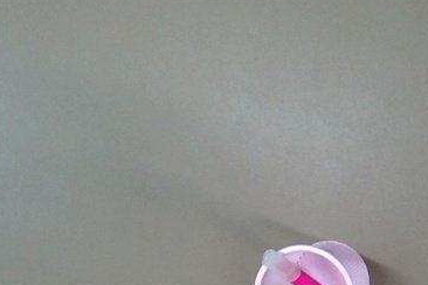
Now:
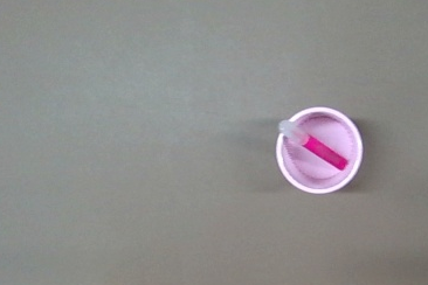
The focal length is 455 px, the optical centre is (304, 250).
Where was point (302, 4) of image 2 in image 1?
[354, 113]
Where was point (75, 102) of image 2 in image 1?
[99, 134]
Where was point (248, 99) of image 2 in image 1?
[263, 194]
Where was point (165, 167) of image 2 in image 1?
[159, 230]
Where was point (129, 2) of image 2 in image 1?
[180, 55]
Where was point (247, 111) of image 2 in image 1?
[258, 205]
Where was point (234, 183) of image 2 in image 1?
[219, 275]
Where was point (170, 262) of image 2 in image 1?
out of view
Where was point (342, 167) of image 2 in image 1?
out of view
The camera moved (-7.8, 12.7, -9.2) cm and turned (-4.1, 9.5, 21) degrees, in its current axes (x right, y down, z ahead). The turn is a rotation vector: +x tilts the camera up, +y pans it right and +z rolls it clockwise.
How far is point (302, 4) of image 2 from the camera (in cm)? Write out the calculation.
In image 1: (354, 113)
Lens distortion: small
Corrected for the turn = (354, 113) rotated by (4.1, -9.5, -21) degrees = (220, 81)
Parallax in x = 220 − 302 = -82 px
Pixels from centre = 220 − 304 = -84 px
Depth = (focal length × move right − pixels from centre × move ahead) / parallax = (455 × (-7.8) − (-84) × (-9.2)) / (-82) = (-3549 − 772.8) / (-82) = -4321.8 / (-82) = 52.7 cm
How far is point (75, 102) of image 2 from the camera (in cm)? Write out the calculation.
In image 1: (99, 134)
Lens distortion: small
Corrected for the turn = (99, 134) rotated by (4.1, -9.5, -21) degrees = (-42, 192)
Parallax in x = -42 − 75 = -117 px
Pixels from centre = -42 − 304 = -346 px
Depth = (focal length × move right − pixels from centre × move ahead) / parallax = (455 × (-7.8) − (-346) × (-9.2)) / (-117) = (-3549 − 3183.2) / (-117) = -6732.2 / (-117) = 57.5 cm
